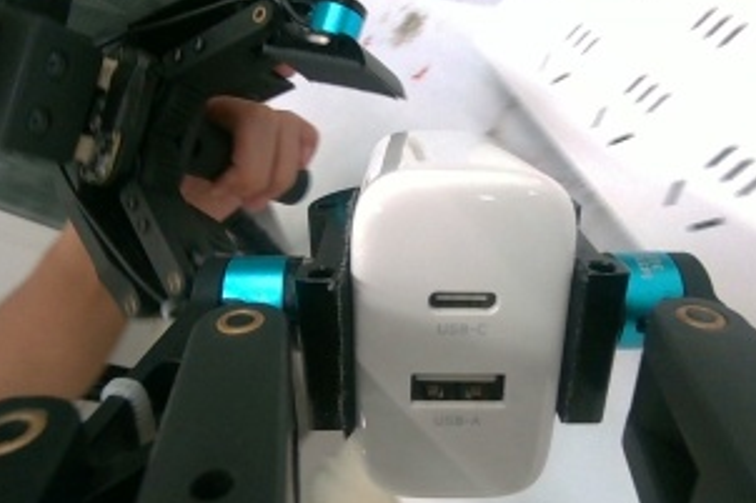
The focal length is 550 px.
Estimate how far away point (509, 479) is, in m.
0.095
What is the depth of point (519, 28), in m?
0.226
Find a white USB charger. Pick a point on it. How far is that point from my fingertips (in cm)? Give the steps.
Where the fingertips would meet: at (437, 294), depth ≈ 11.2 cm
White USB charger: at (454, 326), depth ≈ 8.7 cm
Forward = object depth - fingertip depth = 8.7 - 11.2 = -2.5 cm
Right of the fingertips ≈ 0.1 cm
Down from the fingertips ≈ 0.4 cm
Distance = sqrt(forward^2 + right^2 + down^2) = sqrt((-2.5)^2 + 0.1^2 + 0.4^2) = 2.5 cm
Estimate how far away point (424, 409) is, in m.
0.092
